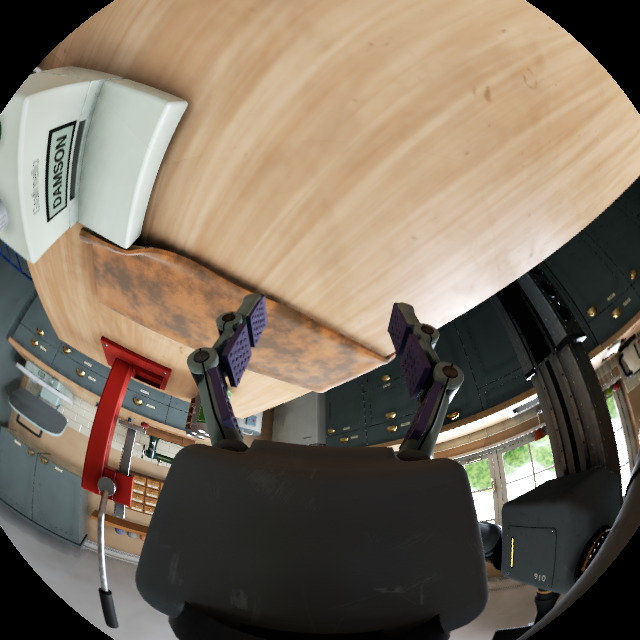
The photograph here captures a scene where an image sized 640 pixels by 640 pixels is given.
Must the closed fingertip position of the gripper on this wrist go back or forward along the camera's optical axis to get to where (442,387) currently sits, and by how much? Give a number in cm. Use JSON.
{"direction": "back", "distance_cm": 5.7}

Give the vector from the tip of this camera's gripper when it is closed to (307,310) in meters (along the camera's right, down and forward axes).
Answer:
(-0.020, -0.012, 0.142)

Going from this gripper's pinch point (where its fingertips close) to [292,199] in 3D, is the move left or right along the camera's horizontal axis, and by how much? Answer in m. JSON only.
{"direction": "left", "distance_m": 0.028}

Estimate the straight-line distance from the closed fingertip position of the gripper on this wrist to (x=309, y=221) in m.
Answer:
0.102

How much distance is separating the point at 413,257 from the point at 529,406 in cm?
172.2

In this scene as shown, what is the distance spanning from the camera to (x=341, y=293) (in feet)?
0.850

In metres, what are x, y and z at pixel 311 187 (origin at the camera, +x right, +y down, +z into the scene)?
(-0.007, -0.108, 0.165)

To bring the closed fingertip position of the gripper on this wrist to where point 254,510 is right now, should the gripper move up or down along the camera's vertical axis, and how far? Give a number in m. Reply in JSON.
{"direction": "down", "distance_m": 0.037}

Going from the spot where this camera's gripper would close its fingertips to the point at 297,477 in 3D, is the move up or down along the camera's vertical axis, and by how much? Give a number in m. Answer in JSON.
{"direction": "down", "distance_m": 0.033}

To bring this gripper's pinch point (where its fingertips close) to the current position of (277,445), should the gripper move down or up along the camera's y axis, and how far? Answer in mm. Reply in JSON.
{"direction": "down", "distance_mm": 32}

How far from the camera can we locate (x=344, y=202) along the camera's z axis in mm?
175

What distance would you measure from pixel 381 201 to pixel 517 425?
6.282 feet

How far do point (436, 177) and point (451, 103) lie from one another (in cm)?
6.9

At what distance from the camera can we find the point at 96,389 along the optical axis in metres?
1.033

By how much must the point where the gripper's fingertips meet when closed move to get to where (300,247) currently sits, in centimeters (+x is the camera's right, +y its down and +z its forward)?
(-2.4, -7.0, 7.1)

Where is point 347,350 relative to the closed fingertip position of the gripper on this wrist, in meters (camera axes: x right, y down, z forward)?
(0.035, 0.044, 0.193)

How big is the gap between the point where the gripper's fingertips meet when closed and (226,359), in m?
0.067

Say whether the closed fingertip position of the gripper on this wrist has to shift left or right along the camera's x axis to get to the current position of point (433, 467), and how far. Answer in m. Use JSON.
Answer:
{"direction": "right", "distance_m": 0.022}

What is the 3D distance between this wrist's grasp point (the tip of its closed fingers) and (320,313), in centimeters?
14.7

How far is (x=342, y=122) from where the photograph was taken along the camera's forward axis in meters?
0.122
